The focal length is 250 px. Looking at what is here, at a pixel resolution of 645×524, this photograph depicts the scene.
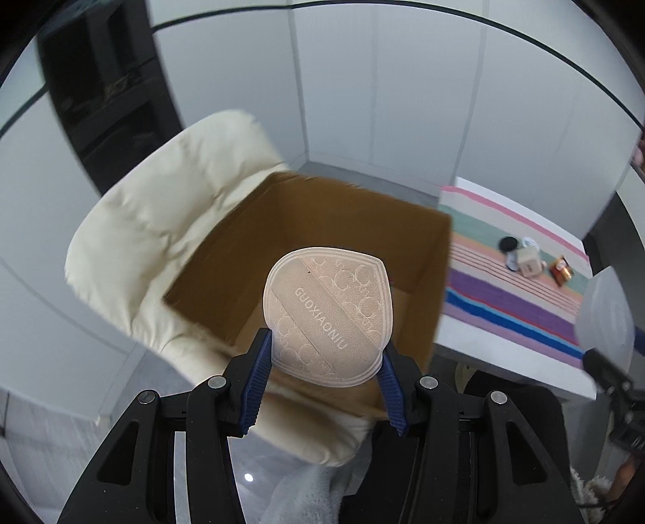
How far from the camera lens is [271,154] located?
507 mm

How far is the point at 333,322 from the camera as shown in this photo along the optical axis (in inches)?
4.18

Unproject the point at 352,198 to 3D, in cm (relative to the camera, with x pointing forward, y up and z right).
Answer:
(36.9, 11.4, 4.9)

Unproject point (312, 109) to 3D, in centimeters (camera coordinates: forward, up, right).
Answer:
(119.4, 92.6, -4.8)

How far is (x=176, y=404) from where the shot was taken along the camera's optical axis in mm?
67

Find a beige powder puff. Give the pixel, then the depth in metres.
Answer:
[327, 315], 0.108 metres

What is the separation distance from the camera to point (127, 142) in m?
0.51

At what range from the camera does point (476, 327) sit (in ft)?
1.29

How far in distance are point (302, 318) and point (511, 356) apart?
18.42 inches

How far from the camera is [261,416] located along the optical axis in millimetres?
272

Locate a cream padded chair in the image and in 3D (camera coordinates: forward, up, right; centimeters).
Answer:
(161,226), at (38.5, 8.5, -29.3)

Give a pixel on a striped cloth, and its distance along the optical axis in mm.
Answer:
(524, 298), 411 mm

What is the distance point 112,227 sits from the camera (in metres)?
0.30

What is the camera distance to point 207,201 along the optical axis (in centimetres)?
46.6

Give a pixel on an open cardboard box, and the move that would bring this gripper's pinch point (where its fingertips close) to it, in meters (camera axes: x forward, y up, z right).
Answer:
(323, 226), offset (0.317, 0.119, 0.005)

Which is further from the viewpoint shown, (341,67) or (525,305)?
(341,67)

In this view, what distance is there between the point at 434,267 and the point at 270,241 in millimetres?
300

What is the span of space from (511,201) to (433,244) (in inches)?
20.27

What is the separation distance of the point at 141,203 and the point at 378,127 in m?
1.17

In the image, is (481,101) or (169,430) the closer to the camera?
(169,430)

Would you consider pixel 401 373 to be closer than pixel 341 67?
Yes
